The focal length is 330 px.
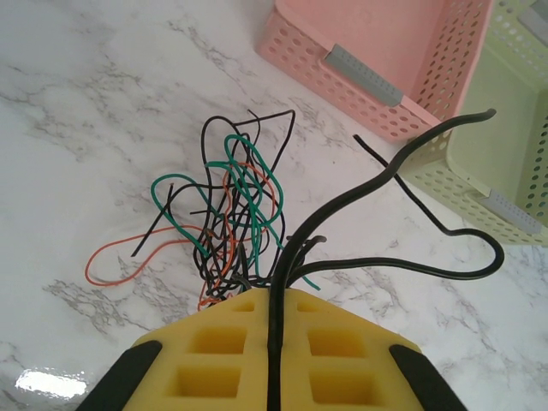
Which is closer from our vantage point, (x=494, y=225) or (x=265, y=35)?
(x=265, y=35)

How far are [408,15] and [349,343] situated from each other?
0.484 m

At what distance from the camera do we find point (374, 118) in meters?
0.359

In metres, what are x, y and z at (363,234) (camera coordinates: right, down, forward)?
(0.101, 0.033, 0.371)

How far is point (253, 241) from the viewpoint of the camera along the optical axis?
31.0 cm

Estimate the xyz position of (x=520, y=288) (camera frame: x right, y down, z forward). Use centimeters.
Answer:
(33.8, 11.3, 45.0)

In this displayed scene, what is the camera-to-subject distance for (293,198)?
13.61 inches

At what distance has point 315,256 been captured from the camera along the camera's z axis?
0.347 meters

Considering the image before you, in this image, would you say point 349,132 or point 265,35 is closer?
point 265,35

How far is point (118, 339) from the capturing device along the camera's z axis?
27.3 centimetres

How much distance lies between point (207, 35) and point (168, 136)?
11.5 centimetres

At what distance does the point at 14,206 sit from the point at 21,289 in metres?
0.065

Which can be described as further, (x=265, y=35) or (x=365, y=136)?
(x=365, y=136)

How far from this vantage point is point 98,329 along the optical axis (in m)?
0.269

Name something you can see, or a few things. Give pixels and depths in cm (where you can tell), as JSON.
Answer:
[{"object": "pink basket", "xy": [342, 73], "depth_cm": 30.0}, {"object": "black cable", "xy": [276, 282]}]

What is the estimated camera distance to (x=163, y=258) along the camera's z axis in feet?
0.964

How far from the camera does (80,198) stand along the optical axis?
27.7cm

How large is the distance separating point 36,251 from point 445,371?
43.9 cm
